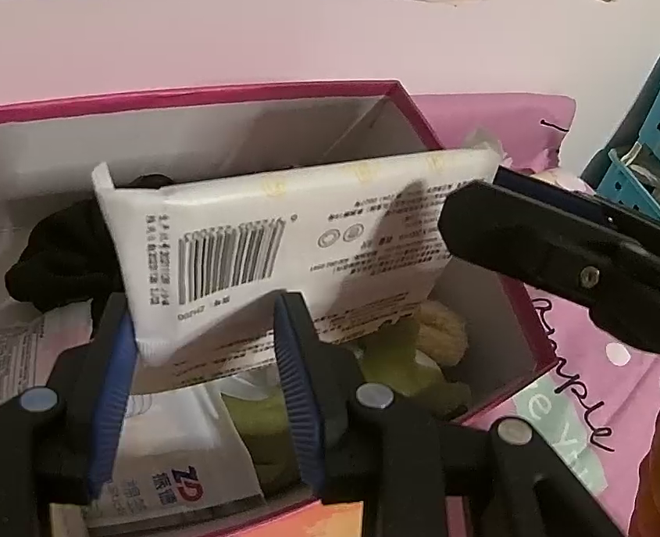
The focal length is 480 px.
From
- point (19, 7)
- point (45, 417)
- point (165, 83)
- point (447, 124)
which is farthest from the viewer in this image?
point (447, 124)

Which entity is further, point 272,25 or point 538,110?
point 538,110

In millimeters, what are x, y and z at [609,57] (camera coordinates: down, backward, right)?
(-216, -450, 341)

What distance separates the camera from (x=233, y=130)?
209mm

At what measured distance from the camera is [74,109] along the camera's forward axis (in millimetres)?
154

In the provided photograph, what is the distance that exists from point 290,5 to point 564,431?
299mm

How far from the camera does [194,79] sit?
232 millimetres

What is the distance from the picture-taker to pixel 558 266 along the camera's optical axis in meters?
0.12

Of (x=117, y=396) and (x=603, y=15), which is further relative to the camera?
(x=603, y=15)

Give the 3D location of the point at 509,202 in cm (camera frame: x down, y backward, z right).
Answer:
(-1.7, -13.1, 5.3)

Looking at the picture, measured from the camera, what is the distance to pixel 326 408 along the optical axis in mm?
82

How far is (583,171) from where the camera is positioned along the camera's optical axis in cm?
73.5

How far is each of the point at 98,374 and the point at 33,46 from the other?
16.9 centimetres

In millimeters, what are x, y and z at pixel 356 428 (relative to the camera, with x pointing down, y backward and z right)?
(28, -82, 6)

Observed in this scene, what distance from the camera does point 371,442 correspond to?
0.08 metres

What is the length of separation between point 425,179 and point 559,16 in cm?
32.5

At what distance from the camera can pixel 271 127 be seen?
21.8 centimetres

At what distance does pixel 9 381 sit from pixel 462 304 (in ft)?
0.62

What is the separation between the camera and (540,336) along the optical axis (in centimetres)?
18.6

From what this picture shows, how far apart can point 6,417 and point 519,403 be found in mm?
273

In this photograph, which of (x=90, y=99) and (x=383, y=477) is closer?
(x=383, y=477)

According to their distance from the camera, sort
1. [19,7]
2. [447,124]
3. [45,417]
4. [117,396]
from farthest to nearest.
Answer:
1. [447,124]
2. [19,7]
3. [117,396]
4. [45,417]

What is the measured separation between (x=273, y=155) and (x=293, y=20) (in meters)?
0.07
